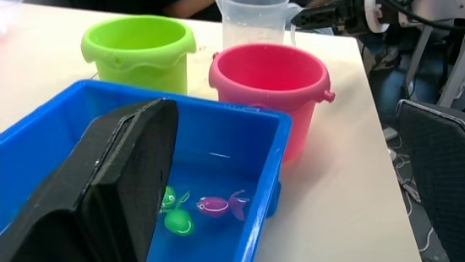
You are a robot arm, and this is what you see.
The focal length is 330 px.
To reach the green fish at (177, 221) in this image, which way should the green bucket at (162, 47) go vertically?
down
with the green bucket at (162, 47) as reference, is the magenta-pink toy fish at (211, 206) up or down in the image
down
Is the width of the green fish at (177, 221) shorter than 8 mm? Return a boolean.
false
